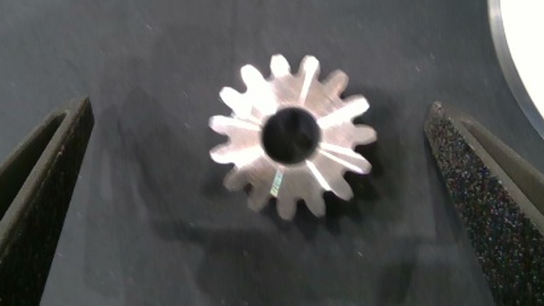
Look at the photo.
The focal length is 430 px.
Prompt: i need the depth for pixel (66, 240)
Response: 13.7 cm

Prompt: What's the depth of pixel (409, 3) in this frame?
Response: 13.2 cm

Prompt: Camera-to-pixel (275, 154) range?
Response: 12.1 cm

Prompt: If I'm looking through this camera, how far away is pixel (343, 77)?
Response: 11.1 cm

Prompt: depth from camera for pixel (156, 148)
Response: 13.5 cm

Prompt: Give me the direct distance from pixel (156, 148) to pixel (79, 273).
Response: 4.9 cm

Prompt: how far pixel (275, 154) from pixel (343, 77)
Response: 2.8 cm

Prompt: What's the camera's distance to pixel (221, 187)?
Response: 13.5 cm

